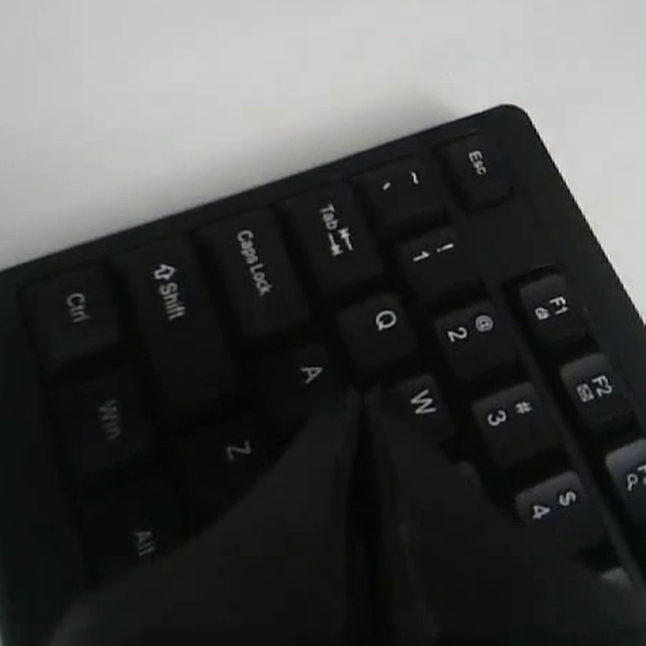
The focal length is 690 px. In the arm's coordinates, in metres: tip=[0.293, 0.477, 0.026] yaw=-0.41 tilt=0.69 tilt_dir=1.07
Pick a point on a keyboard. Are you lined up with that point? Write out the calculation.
Keyboard: pixel (148, 361)
Spot straight below the gripper: (342, 483)
Offset right in the image: about -0.042 m
Offset up in the image: about 0.022 m
Image right, in the arm's axes = (cos(yaw), sin(yaw)) = (cos(-0.41), sin(-0.41)) = (0.917, -0.399)
Image up, in the arm's axes = (-sin(yaw), cos(yaw)) = (0.399, 0.917)
Move = offset right * image right + offset up * image up = -0.042 * (0.917, -0.399) + 0.022 * (0.399, 0.917) = (-0.030, 0.037) m
Goal = tip + move = (0.293, 0.477) + (-0.030, 0.037) = (0.263, 0.514) m
Distance to move = sqrt((-0.030)^2 + 0.037^2) = 0.048 m
Lined up (within 0.02 m)? 0.048 >= 0.02, so no
